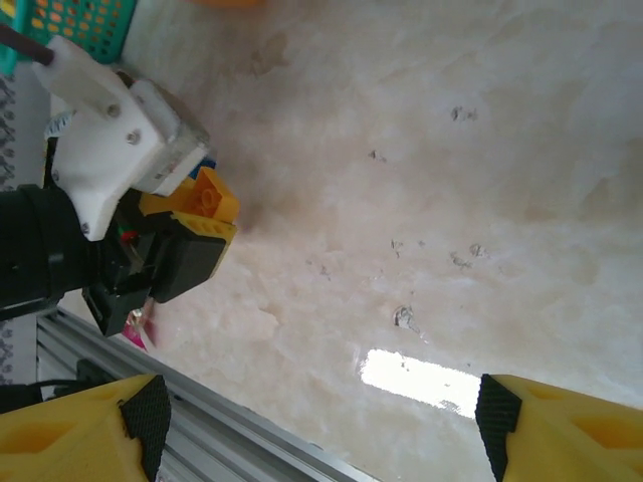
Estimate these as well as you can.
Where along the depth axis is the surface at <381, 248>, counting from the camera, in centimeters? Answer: 23.5cm
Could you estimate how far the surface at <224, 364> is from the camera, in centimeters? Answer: 33.5cm
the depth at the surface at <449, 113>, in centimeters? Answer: 20.7cm
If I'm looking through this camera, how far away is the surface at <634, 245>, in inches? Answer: 6.2in
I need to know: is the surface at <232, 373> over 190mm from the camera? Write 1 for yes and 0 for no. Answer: 1
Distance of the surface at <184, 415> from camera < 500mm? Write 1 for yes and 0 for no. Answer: 1
